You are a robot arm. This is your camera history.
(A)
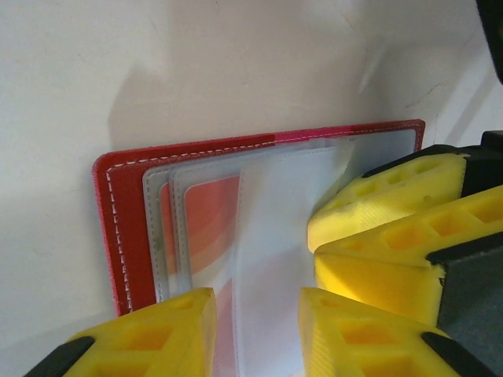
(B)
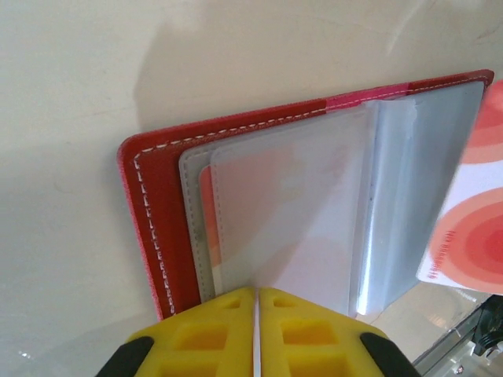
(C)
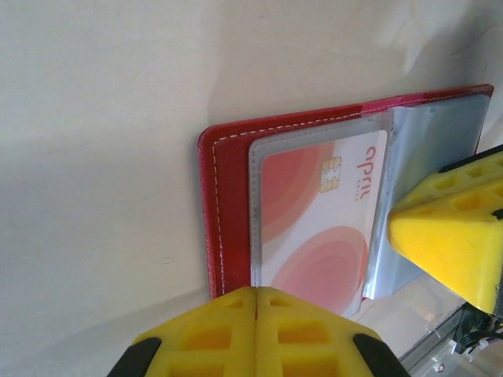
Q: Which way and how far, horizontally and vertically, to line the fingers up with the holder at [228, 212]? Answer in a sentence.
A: I'd say 0.3 inches left and 1.1 inches up.
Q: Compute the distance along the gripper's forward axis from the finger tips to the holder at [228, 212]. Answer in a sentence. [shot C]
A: I'd say 0.2 inches.
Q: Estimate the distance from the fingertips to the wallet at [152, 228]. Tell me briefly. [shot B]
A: 1.7 inches from the fingertips.
